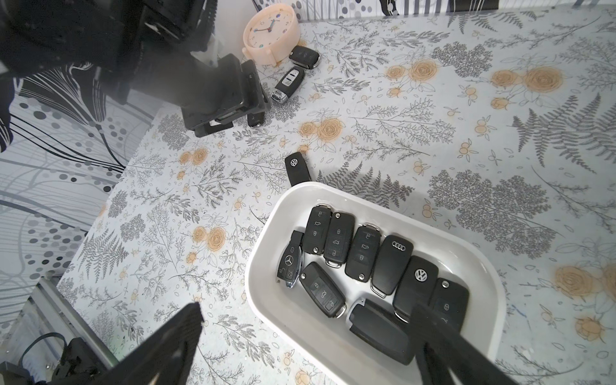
Straight-line distance, the car key @ x=323, y=292 to the shallow white rectangular storage box @ x=347, y=358: 70 mm.
Measured across, the car key @ x=323, y=292 comes to 34 mm.
